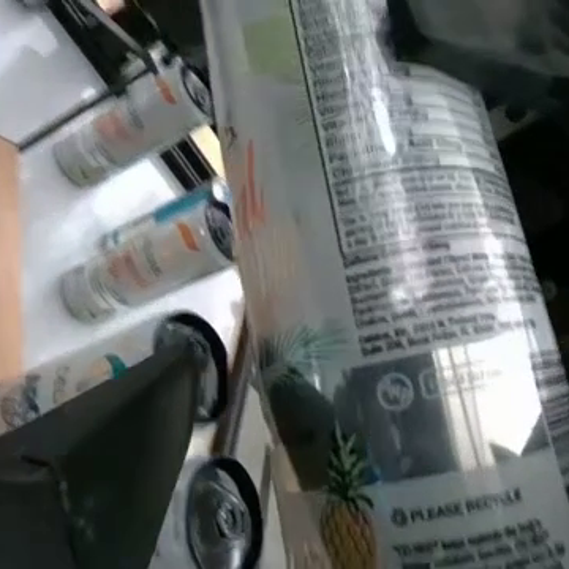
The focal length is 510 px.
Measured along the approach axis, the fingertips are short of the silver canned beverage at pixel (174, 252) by 27.9 centimeters.
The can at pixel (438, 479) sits 3.7 centimeters from the gripper's fingertips.
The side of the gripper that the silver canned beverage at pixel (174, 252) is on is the left.
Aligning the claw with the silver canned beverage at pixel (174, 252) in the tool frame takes 12.2 centimeters to the left and 6.2 centimeters down.
